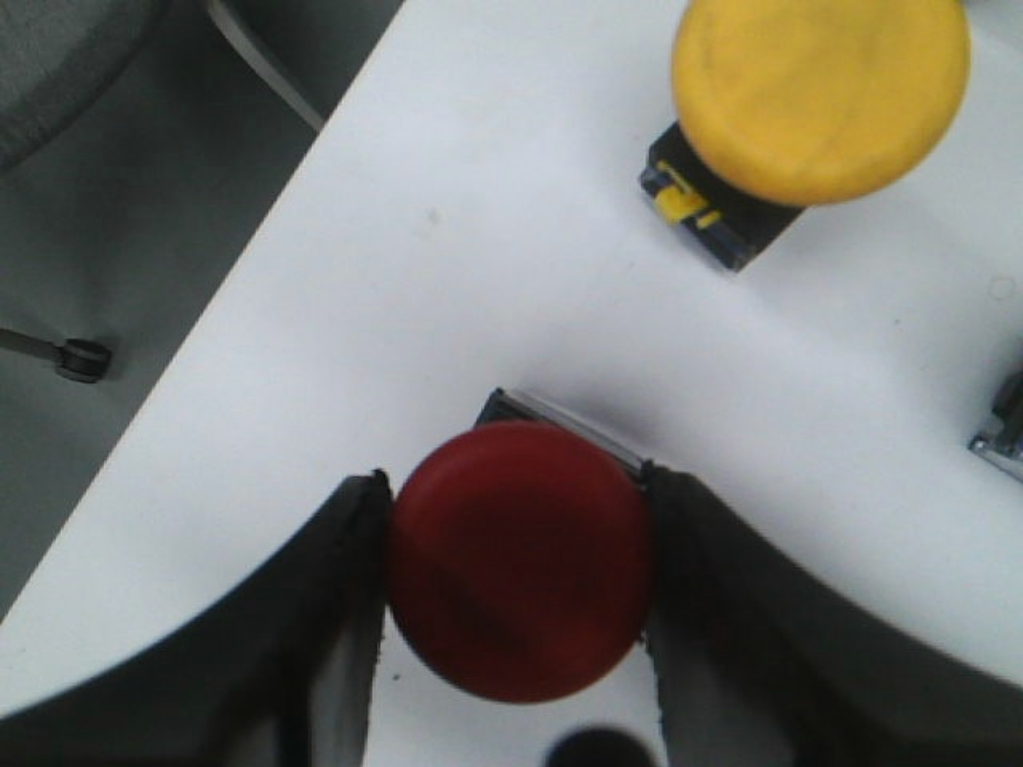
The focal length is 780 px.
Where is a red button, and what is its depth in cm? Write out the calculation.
Location: (520, 571)
Edge pixels: (519, 422), (519, 702)
Size in pixels = 702 − 422 = 280 px
True size ≈ 3.8 cm
Distance from the camera = focal length × true size ÷ size in pixels = 780 × 3.8 ÷ 280 = 10.6 cm
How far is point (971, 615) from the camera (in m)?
0.169
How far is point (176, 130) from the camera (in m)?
1.016
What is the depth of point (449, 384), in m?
0.186
